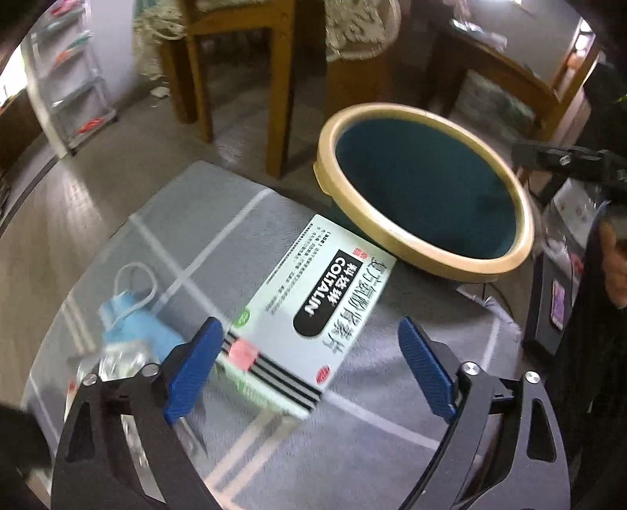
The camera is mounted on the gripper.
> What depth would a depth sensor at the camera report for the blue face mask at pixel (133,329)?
The depth is 12.7 centimeters.
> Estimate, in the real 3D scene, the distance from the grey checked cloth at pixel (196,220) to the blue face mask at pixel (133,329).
Estimated: 11.3 centimeters.
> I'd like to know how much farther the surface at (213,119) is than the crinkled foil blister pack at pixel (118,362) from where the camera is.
About 63.7 centimeters further away.
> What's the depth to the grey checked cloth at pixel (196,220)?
The depth is 20.1 centimeters.
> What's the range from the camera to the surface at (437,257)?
About 15.2 centimeters.
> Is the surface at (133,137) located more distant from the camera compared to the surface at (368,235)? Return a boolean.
True
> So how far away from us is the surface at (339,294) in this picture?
The surface at (339,294) sits about 15.3 centimeters away.
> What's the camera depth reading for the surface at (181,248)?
Roughly 18.7 centimeters from the viewpoint.
